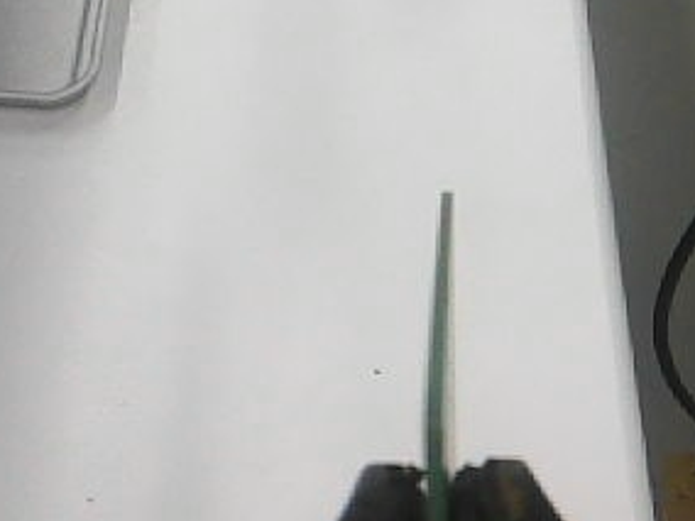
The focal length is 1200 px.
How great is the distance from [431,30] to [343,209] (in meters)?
0.091

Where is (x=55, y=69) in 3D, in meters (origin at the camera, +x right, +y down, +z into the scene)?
(-0.104, -0.068, 0.441)

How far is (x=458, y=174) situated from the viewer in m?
0.426

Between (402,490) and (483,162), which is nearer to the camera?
(402,490)

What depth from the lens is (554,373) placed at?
38.4 cm

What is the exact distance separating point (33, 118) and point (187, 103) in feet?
0.174

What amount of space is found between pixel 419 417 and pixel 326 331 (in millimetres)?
42

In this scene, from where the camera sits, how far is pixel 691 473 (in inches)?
46.78

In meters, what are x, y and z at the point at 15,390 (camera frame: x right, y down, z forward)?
(-0.100, 0.040, 0.375)

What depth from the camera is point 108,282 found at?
0.396 metres

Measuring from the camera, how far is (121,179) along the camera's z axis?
0.419m

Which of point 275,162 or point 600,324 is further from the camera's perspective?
point 275,162

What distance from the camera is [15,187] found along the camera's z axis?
0.416 meters

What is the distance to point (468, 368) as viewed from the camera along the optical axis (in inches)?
15.12

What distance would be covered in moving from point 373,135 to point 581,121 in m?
0.078

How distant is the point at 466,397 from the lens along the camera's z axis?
0.379 m

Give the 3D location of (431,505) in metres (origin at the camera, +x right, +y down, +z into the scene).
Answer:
(0.008, 0.024, 0.115)

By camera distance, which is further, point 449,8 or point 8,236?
point 449,8

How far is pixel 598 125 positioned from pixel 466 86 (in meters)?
0.052

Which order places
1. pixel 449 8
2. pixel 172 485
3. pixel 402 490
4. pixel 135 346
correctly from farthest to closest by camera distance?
pixel 449 8
pixel 135 346
pixel 172 485
pixel 402 490

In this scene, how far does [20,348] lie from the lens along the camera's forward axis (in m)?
0.383

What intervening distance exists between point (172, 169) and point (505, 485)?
325 millimetres

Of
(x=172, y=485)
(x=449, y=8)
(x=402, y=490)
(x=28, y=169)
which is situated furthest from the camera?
(x=449, y=8)
